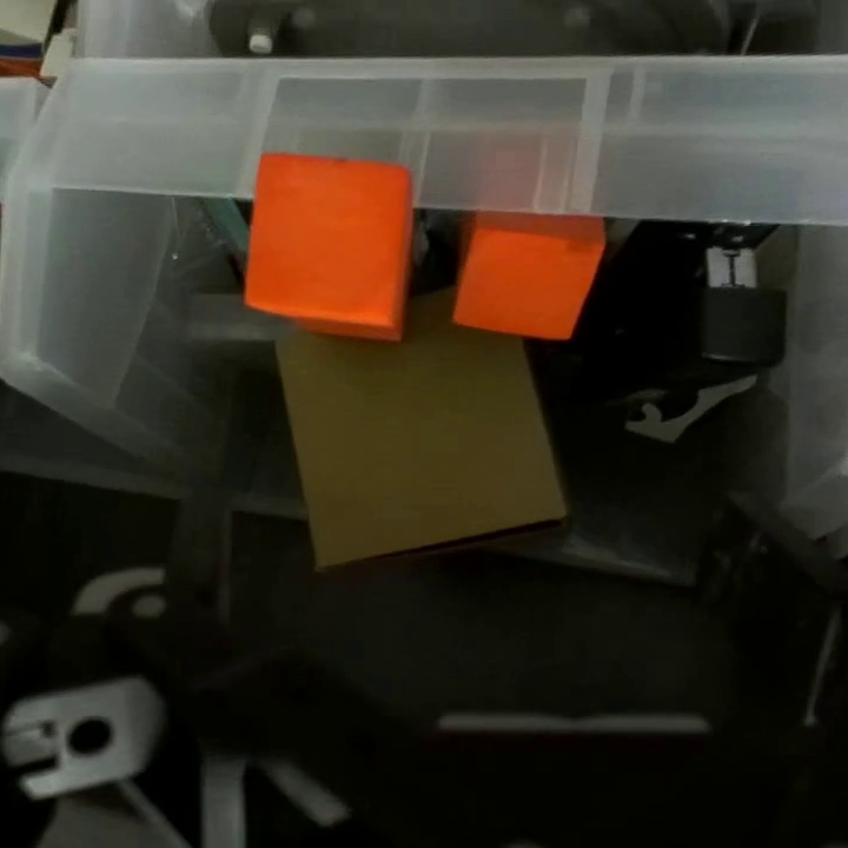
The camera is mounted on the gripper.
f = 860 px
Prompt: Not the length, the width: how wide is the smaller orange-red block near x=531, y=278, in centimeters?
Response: 3.7 cm.

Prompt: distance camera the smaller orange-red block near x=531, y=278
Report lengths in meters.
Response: 0.252 m.

